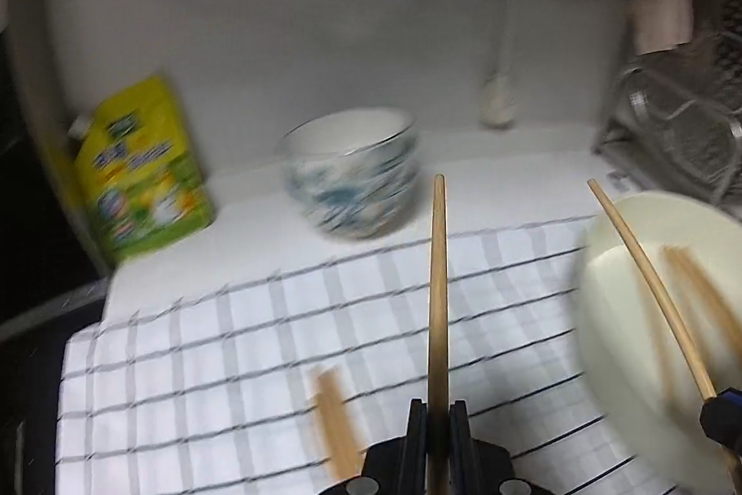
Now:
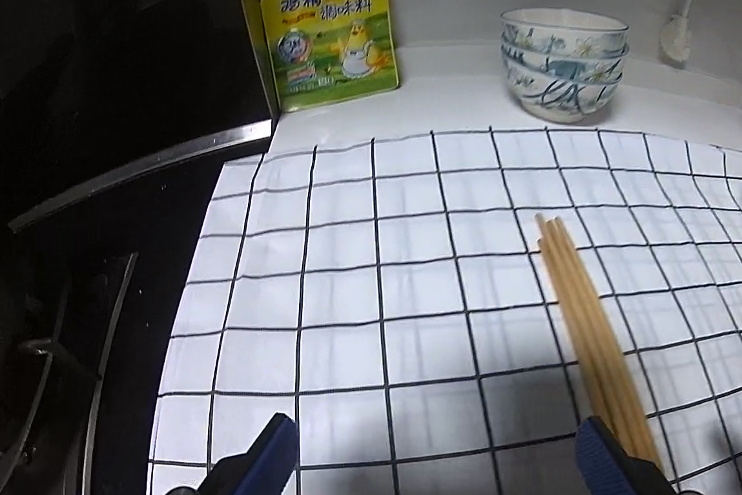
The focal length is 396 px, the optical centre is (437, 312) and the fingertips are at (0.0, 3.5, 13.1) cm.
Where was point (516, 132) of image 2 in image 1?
[296, 275]
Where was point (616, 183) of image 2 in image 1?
[396, 311]
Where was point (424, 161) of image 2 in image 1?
[216, 324]
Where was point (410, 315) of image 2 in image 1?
[208, 486]
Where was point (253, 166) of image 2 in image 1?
[89, 341]
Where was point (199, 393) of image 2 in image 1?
out of view
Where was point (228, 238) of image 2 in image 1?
[80, 418]
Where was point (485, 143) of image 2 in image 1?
[267, 295]
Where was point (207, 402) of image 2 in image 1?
out of view
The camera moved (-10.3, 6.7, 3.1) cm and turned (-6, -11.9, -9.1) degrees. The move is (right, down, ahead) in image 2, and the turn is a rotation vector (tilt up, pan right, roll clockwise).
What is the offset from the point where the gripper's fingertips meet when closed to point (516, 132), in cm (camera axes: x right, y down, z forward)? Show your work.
Match in image 1: (296, 275)
Lens distortion: too large to triangulate
Depth ≈ 29.1 cm
Right of the camera ≈ 6.4 cm
Down from the camera ≈ -14.4 cm
From the fingertips = (right, down, depth) − fingertips = (6.4, -14.4, 29.1) − (0.0, 3.5, 13.1) = (6.4, -17.9, 16.0) cm
Between the fingers? no
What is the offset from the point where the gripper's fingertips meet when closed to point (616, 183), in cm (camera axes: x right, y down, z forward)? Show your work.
Match in image 1: (396, 311)
Lens distortion: too large to triangulate
Depth ≈ 28.1 cm
Right of the camera ≈ 14.3 cm
Down from the camera ≈ -10.3 cm
From the fingertips = (right, down, depth) − fingertips = (14.3, -10.3, 28.1) − (0.0, 3.5, 13.1) = (14.3, -13.8, 15.0) cm
Between the fingers? no
